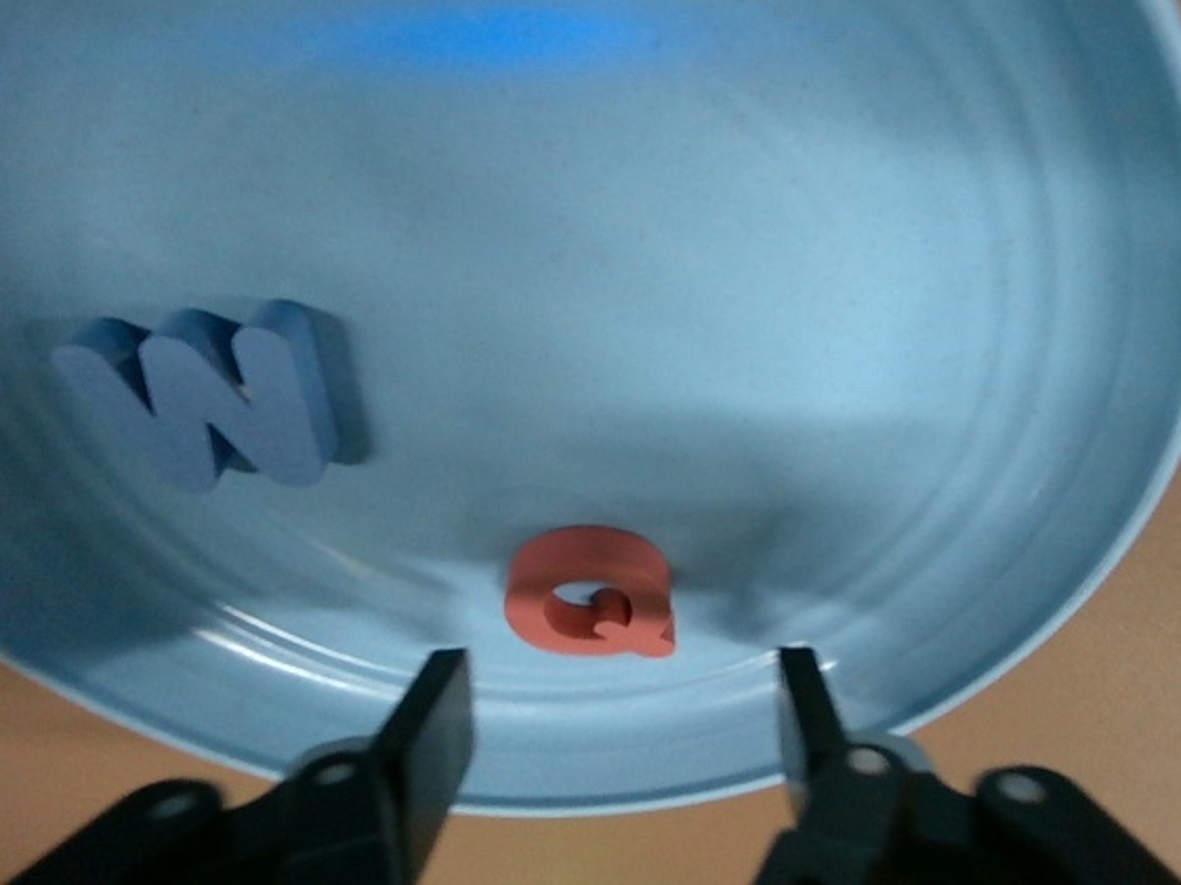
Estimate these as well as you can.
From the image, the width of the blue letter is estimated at 36 mm.
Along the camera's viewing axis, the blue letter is 124 mm out.
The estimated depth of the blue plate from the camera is 118 mm.
